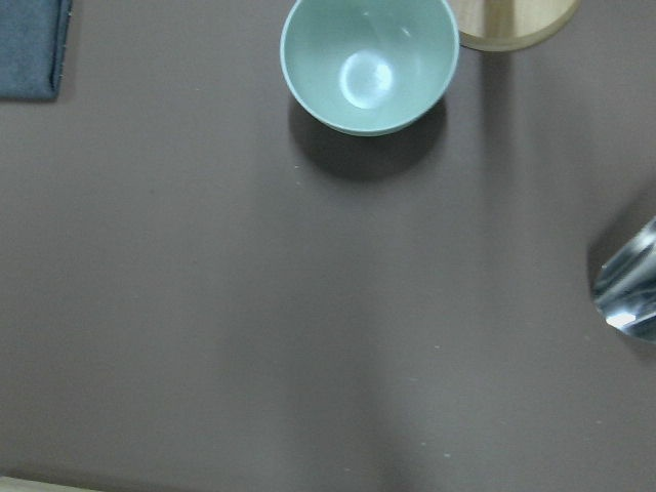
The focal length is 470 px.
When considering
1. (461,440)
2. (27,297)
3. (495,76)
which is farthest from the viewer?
(27,297)

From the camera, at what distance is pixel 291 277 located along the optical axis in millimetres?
400

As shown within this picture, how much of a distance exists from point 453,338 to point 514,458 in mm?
100

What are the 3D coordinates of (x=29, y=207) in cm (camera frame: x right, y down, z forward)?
(-27.6, -3.4, 43.5)

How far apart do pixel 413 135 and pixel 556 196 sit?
125 millimetres

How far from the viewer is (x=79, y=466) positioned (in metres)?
0.404

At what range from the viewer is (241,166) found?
1.365ft

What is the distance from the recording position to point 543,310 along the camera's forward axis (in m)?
0.374

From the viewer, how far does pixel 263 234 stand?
1.336 feet

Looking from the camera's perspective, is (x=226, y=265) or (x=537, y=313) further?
(x=226, y=265)

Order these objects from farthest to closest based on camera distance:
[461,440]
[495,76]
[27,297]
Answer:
1. [27,297]
2. [495,76]
3. [461,440]

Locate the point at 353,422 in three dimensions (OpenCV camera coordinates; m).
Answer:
(0.019, 0.144, 0.381)

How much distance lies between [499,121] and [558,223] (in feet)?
0.317

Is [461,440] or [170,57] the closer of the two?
[461,440]

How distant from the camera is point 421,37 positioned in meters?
0.392

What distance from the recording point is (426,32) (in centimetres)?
38.6

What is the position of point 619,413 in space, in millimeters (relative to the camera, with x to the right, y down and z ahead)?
(221, 129, 359)

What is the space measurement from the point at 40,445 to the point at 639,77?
59.2 cm

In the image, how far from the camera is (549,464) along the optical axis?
1.185 feet

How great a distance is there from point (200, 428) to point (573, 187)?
1.195 ft

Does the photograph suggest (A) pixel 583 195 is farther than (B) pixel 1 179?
No

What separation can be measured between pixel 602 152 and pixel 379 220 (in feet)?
0.613

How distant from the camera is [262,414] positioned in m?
0.390
